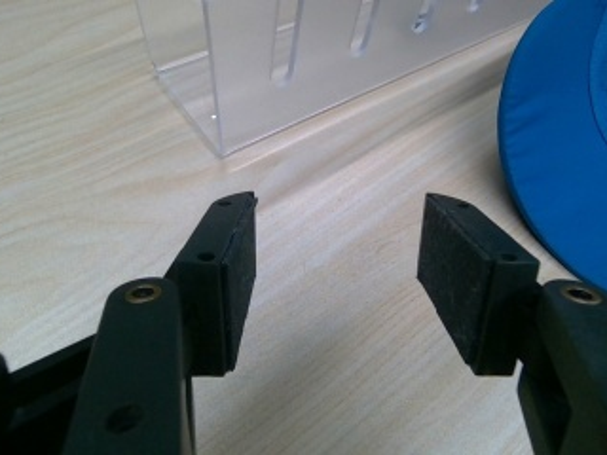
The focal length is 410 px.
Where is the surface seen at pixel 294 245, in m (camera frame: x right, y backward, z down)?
(-0.003, -0.157, 0.007)

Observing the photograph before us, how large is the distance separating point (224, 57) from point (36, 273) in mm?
98

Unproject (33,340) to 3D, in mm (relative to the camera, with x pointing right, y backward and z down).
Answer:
(-85, -131, 36)

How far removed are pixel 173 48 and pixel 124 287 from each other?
0.162m

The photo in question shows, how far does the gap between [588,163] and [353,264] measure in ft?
0.382

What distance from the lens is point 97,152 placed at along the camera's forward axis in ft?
0.571

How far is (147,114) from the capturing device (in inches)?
7.39

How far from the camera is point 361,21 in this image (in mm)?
166

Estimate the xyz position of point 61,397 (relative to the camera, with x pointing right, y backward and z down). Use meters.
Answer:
(-0.037, -0.064, 0.026)

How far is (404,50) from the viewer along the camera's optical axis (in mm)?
199

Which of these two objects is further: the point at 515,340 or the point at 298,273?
the point at 298,273

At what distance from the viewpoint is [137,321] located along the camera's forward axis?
0.064 m

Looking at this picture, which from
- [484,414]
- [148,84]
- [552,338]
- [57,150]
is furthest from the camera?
[148,84]

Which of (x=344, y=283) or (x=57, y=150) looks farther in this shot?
(x=57, y=150)

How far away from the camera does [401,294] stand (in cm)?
15.0

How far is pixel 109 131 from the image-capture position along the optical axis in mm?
181

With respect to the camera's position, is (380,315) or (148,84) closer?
(380,315)

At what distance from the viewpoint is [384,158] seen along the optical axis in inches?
7.31

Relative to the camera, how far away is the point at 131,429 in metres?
0.047

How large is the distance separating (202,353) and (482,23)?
23.3cm

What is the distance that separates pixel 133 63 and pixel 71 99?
0.036 meters

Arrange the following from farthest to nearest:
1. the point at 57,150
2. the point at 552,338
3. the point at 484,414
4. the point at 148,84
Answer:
the point at 148,84 → the point at 57,150 → the point at 484,414 → the point at 552,338

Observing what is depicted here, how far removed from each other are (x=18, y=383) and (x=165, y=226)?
98 millimetres
